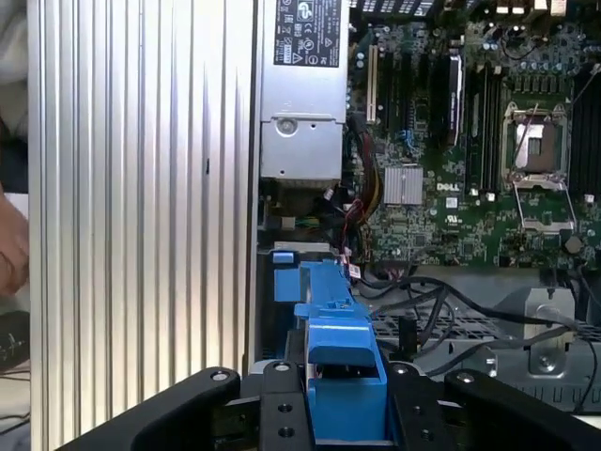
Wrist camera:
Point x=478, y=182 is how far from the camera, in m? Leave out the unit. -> 0.44
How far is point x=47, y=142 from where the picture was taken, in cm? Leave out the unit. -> 48
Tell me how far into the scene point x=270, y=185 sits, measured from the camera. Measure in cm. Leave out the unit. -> 33
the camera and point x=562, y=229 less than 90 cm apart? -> Yes
